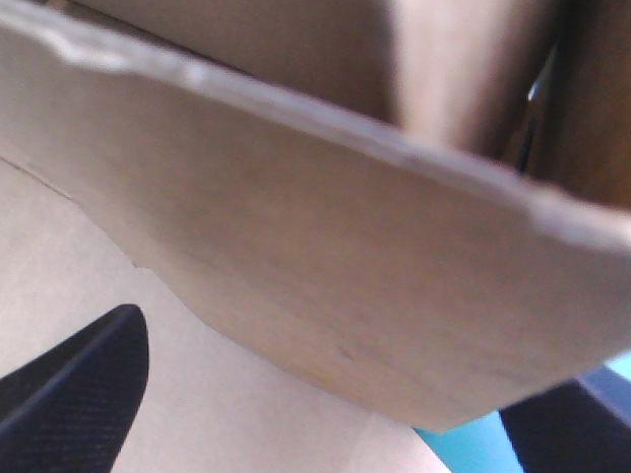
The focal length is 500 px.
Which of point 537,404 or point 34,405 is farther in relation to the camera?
point 537,404

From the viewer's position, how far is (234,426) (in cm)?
20.5

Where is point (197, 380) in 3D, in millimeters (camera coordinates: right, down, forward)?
(-49, 59, 212)

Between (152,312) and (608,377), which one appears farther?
(152,312)

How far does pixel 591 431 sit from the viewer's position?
0.085 m

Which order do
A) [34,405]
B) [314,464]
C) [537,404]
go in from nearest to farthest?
1. [34,405]
2. [537,404]
3. [314,464]

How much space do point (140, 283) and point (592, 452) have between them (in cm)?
19.2

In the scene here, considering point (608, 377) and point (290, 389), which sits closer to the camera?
point (608, 377)

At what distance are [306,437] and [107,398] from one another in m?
0.113

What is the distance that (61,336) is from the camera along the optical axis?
22.9 centimetres

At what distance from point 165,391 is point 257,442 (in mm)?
44

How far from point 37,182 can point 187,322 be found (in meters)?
0.114

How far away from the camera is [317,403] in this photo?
0.203 metres

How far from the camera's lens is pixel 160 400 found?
21.2 centimetres

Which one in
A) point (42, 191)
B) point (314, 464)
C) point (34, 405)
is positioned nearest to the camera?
point (34, 405)

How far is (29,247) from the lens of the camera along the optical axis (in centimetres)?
24.6

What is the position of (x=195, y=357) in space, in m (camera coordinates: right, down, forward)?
(-0.051, 0.051, 0.215)

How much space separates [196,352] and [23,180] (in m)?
0.133

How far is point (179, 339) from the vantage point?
0.719 ft

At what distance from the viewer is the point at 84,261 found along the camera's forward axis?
238 millimetres

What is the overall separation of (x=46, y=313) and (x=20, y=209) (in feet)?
0.189

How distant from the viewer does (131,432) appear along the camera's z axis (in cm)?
21.0

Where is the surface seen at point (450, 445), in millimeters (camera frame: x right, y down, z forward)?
(50, 77, 192)
